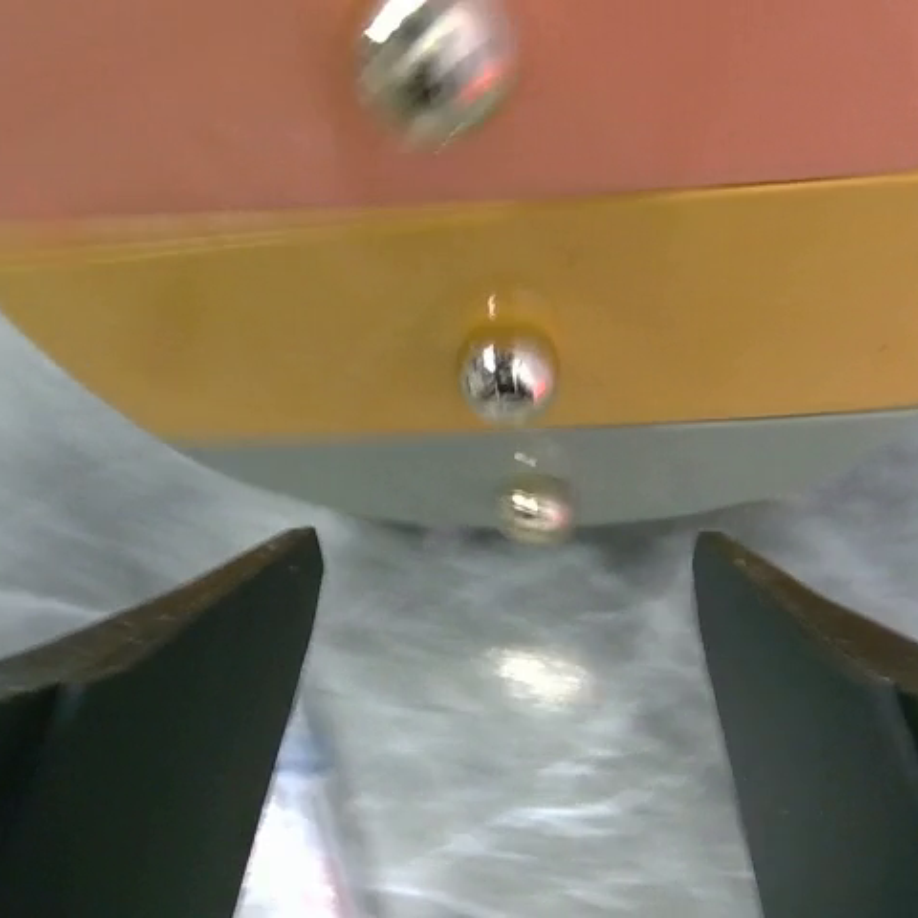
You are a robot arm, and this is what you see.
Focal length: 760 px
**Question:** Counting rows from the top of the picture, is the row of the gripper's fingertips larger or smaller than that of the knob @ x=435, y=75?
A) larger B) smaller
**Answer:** A

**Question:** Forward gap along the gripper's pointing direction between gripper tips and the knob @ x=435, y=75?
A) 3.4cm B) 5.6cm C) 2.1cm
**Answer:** C

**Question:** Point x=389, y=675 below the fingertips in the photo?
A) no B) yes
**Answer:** B

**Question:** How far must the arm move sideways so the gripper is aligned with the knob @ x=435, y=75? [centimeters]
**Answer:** 0.7cm left

